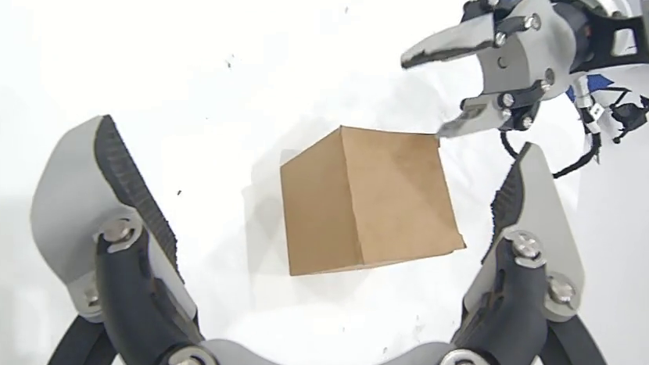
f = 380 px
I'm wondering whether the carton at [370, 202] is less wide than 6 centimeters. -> No.
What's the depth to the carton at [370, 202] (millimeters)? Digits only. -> 221
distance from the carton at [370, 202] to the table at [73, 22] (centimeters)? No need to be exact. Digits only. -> 22
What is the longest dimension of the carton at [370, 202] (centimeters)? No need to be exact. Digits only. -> 12
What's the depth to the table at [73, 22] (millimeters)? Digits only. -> 239
